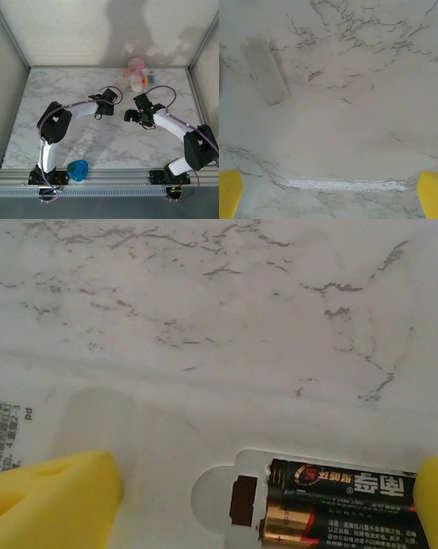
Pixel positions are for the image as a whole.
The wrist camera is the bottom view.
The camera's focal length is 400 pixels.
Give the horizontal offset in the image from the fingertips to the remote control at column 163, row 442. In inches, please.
left by 1.1
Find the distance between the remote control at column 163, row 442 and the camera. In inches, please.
3.9
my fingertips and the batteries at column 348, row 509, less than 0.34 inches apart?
no
